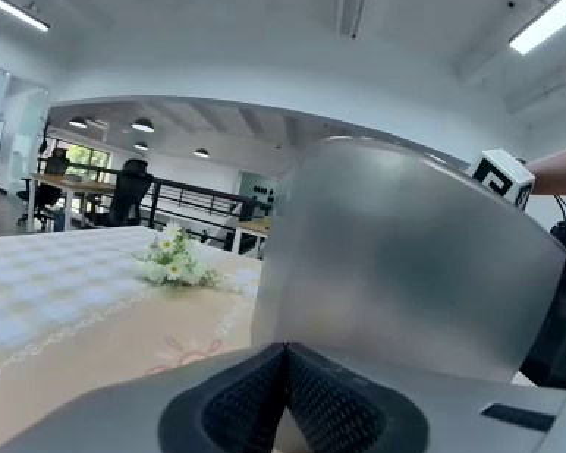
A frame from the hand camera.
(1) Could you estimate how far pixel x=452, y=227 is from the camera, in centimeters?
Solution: approx. 10.5 cm
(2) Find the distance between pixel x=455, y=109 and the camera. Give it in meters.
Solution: approx. 2.416 m
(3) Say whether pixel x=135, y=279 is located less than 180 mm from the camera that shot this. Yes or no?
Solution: no
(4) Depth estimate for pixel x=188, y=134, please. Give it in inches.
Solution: approx. 182.3 in
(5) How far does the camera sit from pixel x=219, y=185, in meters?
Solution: approx. 4.721 m
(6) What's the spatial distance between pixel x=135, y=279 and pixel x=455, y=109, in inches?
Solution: approx. 148.9 in
